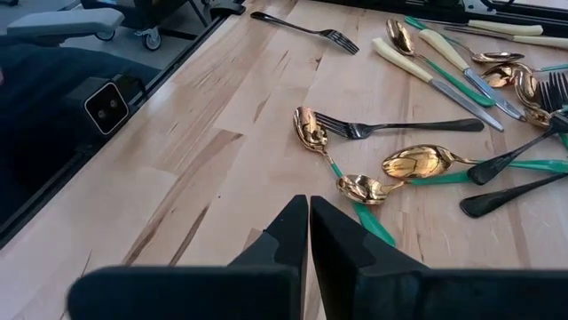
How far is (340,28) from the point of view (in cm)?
49.2

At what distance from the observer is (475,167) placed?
28.2cm

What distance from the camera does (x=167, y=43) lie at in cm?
184.1

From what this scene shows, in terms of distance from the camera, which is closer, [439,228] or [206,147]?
[439,228]

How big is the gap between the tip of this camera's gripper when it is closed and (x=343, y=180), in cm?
15.8

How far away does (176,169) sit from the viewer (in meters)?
0.289

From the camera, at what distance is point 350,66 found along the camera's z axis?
41.8cm

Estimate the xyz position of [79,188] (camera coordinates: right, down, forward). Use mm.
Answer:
(-193, 28, 272)

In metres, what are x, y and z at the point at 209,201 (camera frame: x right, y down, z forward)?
(-0.067, 0.039, 0.266)

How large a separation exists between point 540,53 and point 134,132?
0.596 m

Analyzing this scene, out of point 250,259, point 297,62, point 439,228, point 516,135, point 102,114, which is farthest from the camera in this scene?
point 297,62

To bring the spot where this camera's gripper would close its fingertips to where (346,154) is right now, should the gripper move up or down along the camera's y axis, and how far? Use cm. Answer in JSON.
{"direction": "up", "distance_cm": 2.3}

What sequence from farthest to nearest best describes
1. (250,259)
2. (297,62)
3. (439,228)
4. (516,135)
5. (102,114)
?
1. (297,62)
2. (516,135)
3. (102,114)
4. (439,228)
5. (250,259)

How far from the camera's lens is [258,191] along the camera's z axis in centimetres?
27.5

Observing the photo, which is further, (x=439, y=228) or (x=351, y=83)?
(x=351, y=83)

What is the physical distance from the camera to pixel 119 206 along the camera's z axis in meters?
0.261

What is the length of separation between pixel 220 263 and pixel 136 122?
0.201 metres

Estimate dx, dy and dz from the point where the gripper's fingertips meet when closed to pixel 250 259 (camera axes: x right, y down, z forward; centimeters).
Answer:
(-1.7, 0.3, -4.8)

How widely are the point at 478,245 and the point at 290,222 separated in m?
0.239

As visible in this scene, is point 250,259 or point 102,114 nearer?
point 250,259

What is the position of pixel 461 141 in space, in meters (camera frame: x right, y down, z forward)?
(0.200, -0.019, 0.323)

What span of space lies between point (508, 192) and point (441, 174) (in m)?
0.061

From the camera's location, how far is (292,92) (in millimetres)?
374

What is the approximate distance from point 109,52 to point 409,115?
6.398ft

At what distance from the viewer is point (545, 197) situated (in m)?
0.277

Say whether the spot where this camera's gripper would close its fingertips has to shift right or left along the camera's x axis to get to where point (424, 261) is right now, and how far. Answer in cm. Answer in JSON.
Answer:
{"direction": "right", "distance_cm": 10.5}

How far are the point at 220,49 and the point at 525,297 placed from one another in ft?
1.511
